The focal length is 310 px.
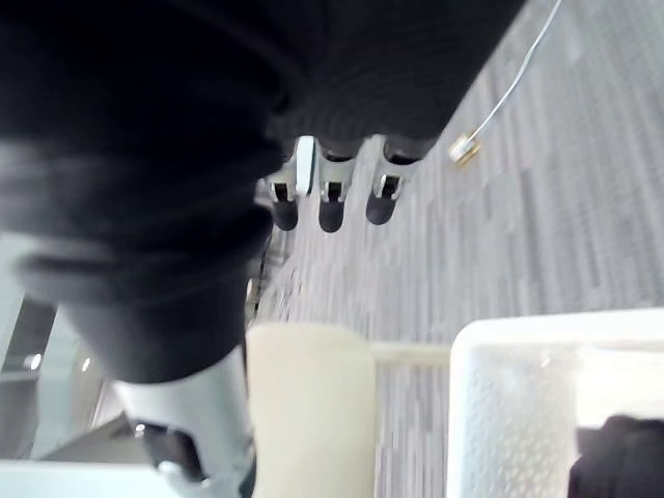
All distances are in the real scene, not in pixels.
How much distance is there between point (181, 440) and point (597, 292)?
0.817 meters

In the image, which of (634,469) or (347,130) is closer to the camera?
(347,130)

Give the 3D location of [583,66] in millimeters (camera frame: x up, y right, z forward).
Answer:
(467, 620, 736)

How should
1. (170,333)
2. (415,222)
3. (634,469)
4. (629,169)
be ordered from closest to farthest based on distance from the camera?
(170,333), (634,469), (629,169), (415,222)

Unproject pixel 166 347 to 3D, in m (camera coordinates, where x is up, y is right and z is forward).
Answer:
(-0.016, -0.030, 0.061)

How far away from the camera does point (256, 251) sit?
0.067 meters

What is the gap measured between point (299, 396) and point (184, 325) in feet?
1.156

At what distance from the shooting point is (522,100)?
35.35 inches

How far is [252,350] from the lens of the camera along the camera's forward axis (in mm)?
390

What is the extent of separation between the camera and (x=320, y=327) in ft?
1.258

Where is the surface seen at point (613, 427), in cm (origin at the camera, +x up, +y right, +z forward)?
(-13.2, 23.2, 24.6)

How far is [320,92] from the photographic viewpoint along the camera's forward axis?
6.0 centimetres

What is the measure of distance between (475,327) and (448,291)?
83.1cm

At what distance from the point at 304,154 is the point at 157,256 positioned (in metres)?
0.109

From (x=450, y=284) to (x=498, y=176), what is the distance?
1.198 feet

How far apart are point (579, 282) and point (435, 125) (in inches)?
31.39

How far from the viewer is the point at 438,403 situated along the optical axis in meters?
1.039

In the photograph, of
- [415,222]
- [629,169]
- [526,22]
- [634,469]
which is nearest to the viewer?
[634,469]

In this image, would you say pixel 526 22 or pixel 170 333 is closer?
pixel 170 333

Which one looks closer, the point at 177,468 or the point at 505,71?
the point at 177,468

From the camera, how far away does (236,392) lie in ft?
0.246

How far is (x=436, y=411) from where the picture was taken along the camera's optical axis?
3.423 ft

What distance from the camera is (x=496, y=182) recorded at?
0.940m
